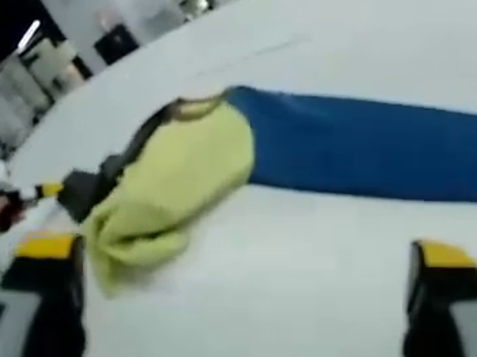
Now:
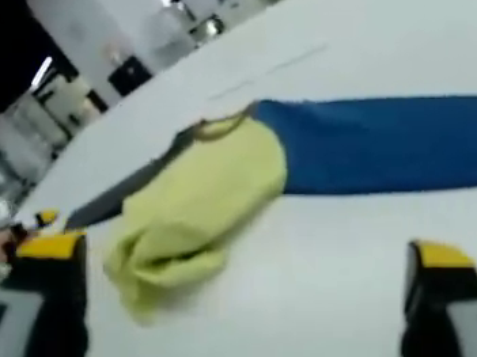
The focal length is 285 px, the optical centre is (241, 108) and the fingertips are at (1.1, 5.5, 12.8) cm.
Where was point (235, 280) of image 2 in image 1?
[198, 262]
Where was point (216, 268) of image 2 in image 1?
[180, 249]
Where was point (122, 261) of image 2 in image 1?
[95, 236]
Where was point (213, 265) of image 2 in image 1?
[177, 247]
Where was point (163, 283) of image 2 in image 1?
[130, 260]
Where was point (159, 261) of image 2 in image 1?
[128, 238]
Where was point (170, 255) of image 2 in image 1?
[138, 234]
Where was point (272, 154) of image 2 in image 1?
[242, 141]
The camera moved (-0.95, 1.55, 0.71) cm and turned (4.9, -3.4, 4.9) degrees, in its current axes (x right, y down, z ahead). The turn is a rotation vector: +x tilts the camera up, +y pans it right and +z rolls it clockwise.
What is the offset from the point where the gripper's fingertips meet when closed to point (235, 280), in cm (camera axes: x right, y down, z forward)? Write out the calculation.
Same point in image 1: (198, 262)
Lens distortion: too large to triangulate
Depth ≈ 23.1 cm
Right of the camera ≈ -0.6 cm
Down from the camera ≈ 16.0 cm
Offset = (right, down, depth) - fingertips = (-0.6, 16.0, 23.1) - (1.1, 5.5, 12.8) = (-1.7, 10.5, 10.3) cm
If I closed now, would that point be between the fingertips? no
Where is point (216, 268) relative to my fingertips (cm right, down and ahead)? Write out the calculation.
Same point in image 1: (180, 249)
Lens distortion: too large to triangulate
Depth ≈ 24.8 cm
Right of the camera ≈ -2.5 cm
Down from the camera ≈ 15.7 cm
Offset = (right, down, depth) - fingertips = (-2.5, 15.7, 24.8) - (1.1, 5.5, 12.8) = (-3.6, 10.2, 12.0) cm
If I closed now, would that point be between the fingertips? no
